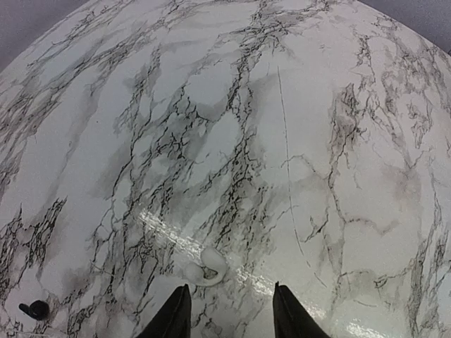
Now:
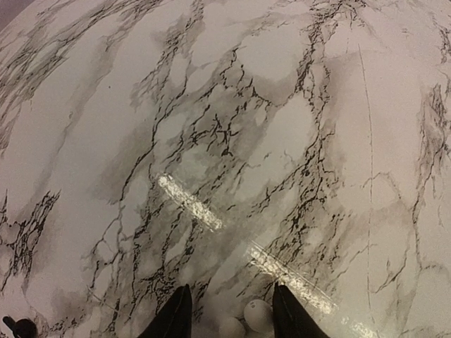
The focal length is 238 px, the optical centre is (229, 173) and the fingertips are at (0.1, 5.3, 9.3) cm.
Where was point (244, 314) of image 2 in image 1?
[204, 263]
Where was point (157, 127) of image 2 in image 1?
[133, 145]
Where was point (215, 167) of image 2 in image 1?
[174, 167]
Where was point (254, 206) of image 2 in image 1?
[201, 188]
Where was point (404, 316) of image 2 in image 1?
[338, 261]
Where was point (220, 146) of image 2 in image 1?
[176, 153]
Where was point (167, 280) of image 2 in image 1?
[147, 245]
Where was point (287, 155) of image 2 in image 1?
[221, 153]
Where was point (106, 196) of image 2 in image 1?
[102, 194]
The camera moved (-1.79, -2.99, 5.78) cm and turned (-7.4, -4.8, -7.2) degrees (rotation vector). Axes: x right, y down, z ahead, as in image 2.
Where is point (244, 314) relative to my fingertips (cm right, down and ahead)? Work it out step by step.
Same point in image 1: (204, 263)
Lens distortion: too large to triangulate
Depth ≈ 10.2 cm
Right of the camera ≈ 0.7 cm
Down from the camera ≈ 6.9 cm
From the fingertips = (right, down, depth) - fingertips = (0.7, 6.9, 10.2) - (0.1, 5.3, 9.3) = (0.6, 1.6, 0.9) cm
Is that point where the fingertips would close? no
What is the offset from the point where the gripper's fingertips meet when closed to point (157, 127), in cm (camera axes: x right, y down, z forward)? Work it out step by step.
Same point in image 1: (133, 145)
Lens distortion: small
Corrected for the turn = (133, 145) rotated by (7.4, 4.8, 7.2) degrees = (159, 104)
Disparity in y = 104 - 127 = -23 px
Pixels from centre = 104 - 173 = -69 px
Depth = (focal length · move down - pixels from centre · move ahead) / disparity = (238 · (-2.99) - (-69) · 5.78) / (-23) = (-711.62 - (-398.82)) / (-23) = -312.8 / (-23) = 13.6 cm
Right of the camera ≈ -4.3 cm
Down from the camera ≈ -2.8 cm
From the fingertips = (right, down, depth) - fingertips = (-4.3, -2.8, 13.6) - (0.1, 5.3, 9.3) = (-4.4, -8.1, 4.3) cm
Is that point where the fingertips would close? no
